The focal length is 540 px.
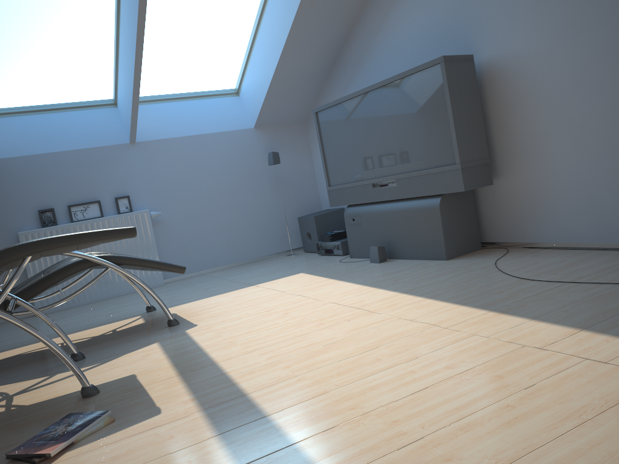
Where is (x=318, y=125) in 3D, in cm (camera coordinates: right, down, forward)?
(8, -102, 511)

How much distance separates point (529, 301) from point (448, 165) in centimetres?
155

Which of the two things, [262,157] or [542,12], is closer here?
[542,12]

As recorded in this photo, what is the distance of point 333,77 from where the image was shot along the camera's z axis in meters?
5.72

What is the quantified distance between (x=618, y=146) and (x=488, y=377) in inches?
83.0

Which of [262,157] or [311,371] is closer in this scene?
[311,371]

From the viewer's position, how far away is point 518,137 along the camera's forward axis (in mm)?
3773

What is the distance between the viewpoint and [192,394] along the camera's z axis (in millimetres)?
2120

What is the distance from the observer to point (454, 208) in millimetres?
4050

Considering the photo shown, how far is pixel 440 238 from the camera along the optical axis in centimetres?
401

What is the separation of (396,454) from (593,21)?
9.54 feet

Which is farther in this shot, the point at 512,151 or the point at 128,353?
the point at 512,151

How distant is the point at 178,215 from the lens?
5719mm

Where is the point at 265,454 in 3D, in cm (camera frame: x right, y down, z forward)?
(-13, 63, 152)

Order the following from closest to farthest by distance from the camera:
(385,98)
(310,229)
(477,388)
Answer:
(477,388) → (385,98) → (310,229)

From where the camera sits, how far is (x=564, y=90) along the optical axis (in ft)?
11.1

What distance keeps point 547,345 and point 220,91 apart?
16.8 feet

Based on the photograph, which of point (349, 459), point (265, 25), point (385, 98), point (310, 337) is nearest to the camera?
point (349, 459)

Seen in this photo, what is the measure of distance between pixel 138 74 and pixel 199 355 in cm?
301

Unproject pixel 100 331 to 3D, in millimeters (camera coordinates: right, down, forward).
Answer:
(-1449, 694, 3719)

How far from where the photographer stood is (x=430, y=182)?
13.2 feet

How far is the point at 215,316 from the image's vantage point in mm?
3512

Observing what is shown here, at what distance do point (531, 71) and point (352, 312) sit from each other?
205cm
